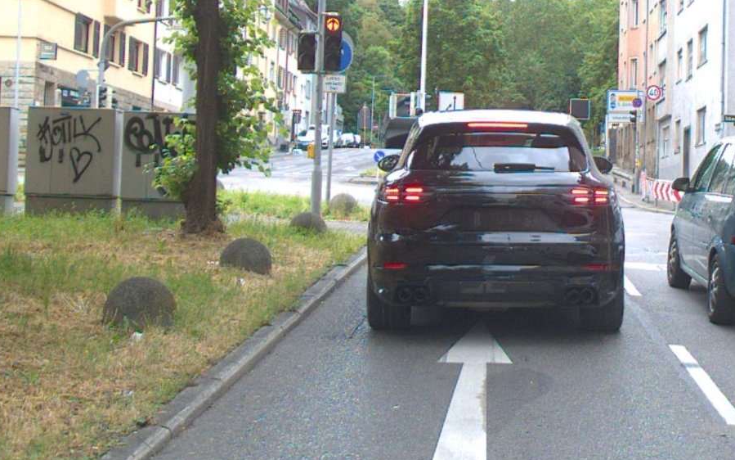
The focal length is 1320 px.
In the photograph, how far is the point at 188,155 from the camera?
15.1 m

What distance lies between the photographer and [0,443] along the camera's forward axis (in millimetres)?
6093

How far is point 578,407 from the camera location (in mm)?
7564

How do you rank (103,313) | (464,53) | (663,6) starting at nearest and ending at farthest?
1. (103,313)
2. (663,6)
3. (464,53)

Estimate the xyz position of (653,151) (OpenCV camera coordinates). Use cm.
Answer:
(1338, -348, 6083)

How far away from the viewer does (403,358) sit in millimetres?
9217

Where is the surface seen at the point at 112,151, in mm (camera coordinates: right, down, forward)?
(-3241, -966, 17409)

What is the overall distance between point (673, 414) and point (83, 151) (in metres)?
11.6

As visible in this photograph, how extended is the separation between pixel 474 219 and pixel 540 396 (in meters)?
1.93

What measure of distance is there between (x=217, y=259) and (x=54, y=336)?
525 centimetres

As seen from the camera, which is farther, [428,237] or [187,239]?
[187,239]

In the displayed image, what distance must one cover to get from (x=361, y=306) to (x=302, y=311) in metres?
1.33

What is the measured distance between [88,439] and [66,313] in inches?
133

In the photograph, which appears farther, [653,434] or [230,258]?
[230,258]

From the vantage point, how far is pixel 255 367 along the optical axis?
8641 millimetres

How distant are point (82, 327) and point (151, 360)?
3.93 feet

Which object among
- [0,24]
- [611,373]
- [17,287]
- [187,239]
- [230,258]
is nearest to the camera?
[611,373]

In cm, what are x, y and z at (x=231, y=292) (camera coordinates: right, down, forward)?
(-112, 49, 1131)

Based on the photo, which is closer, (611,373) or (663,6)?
(611,373)

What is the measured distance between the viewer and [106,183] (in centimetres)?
1743

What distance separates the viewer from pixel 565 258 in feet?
30.9

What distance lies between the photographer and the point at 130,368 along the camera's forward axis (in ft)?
25.4

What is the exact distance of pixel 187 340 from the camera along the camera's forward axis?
887 centimetres
